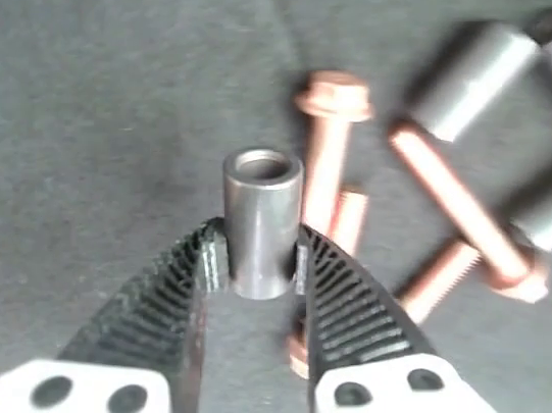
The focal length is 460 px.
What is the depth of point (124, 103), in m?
0.155
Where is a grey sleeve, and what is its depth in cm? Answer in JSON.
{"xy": [261, 197], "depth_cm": 10.9}
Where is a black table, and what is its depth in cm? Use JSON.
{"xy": [101, 57], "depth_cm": 14.9}
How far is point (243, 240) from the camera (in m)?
0.117
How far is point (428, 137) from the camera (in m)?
0.162
